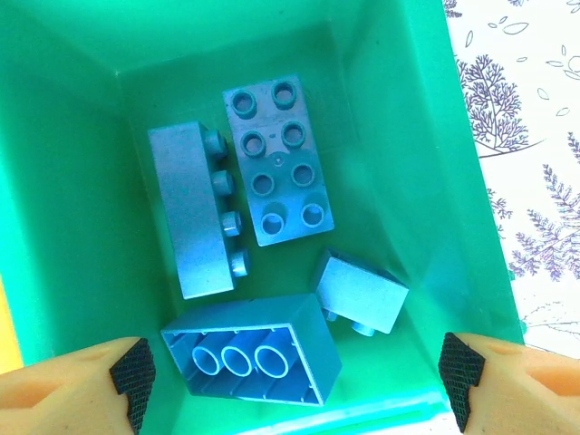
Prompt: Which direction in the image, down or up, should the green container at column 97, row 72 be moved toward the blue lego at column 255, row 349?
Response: Down.

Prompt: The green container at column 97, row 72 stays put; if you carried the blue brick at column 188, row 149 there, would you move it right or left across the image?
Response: Left.

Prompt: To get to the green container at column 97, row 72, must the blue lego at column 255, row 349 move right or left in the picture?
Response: Left.

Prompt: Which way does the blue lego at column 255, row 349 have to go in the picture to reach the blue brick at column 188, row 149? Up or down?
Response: Up.

